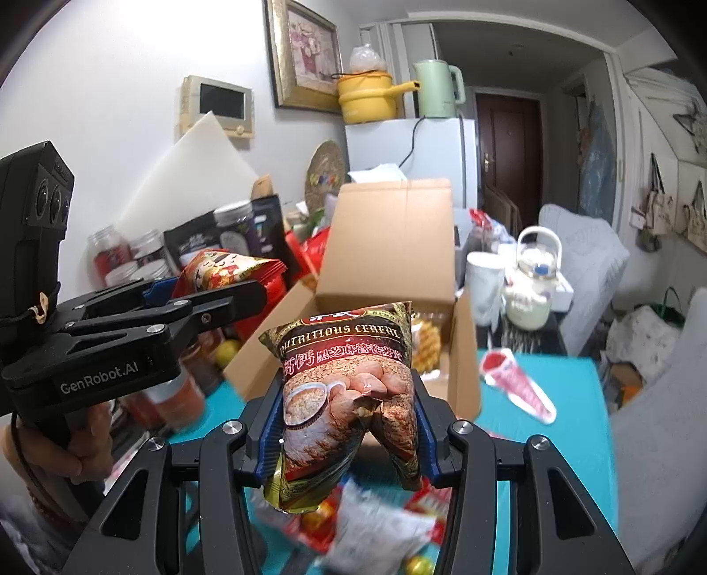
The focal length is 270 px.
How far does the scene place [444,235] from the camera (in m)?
0.43

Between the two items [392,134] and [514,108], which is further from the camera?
[514,108]

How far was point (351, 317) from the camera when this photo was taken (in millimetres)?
103

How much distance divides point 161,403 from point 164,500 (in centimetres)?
34.3

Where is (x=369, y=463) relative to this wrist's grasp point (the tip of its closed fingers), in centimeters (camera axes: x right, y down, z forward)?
(2.3, 15.0, 14.4)

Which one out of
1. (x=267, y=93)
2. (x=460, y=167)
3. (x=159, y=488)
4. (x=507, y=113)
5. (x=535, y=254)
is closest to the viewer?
(x=159, y=488)

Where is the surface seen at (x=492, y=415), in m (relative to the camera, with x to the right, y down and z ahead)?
(0.195, 0.154, 0.307)

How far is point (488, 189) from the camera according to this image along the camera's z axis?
1.19 meters

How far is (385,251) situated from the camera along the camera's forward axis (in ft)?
1.48

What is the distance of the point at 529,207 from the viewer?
9.812ft

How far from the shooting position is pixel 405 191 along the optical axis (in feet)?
1.58

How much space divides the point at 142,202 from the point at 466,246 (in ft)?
2.43

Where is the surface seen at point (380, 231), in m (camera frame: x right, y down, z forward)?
(0.058, -0.122, 0.465)

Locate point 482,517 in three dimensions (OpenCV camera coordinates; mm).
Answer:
(29, 47, 40)

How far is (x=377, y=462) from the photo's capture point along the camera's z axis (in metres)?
0.27

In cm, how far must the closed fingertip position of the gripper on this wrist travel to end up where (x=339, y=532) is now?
17.3

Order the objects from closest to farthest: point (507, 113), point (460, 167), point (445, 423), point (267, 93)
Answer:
point (445, 423) < point (267, 93) < point (460, 167) < point (507, 113)

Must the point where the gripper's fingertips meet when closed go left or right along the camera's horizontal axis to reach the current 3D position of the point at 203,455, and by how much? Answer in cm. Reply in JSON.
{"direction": "left", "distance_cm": 4.1}

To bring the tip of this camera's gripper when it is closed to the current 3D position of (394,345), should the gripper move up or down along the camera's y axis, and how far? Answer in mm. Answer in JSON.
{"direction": "up", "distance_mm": 20}

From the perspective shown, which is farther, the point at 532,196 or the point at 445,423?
the point at 532,196

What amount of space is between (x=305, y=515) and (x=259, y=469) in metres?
0.22

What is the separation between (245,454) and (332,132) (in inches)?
47.03

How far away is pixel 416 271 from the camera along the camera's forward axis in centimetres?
42.2

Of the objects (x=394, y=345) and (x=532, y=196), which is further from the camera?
(x=532, y=196)

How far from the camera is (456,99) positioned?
2.517ft

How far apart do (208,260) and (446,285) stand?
13.81 inches

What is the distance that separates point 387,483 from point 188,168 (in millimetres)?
644
